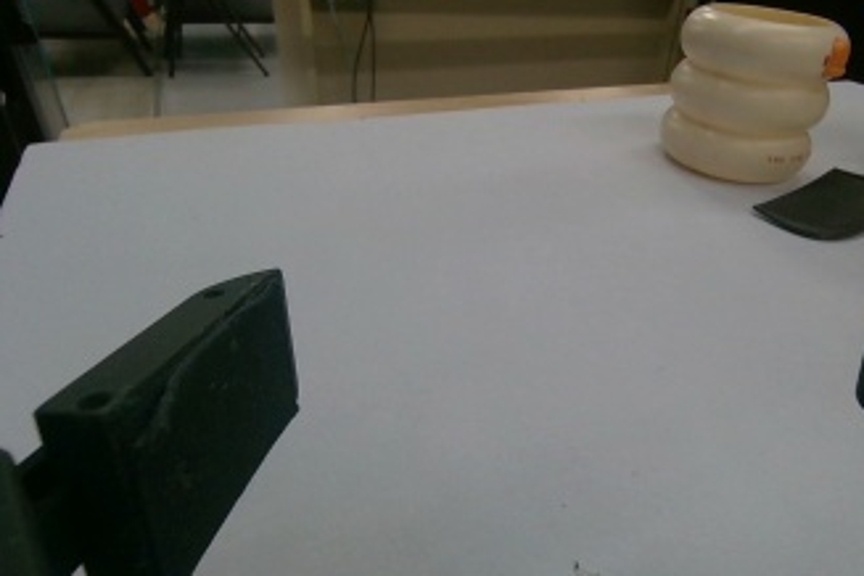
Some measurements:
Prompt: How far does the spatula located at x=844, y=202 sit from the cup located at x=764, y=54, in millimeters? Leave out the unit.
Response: 105

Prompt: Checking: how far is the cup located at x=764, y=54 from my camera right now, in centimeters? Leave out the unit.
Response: 34.0

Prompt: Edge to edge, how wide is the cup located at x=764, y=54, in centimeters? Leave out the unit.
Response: 9.8

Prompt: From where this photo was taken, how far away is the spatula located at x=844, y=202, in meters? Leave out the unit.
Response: 0.358

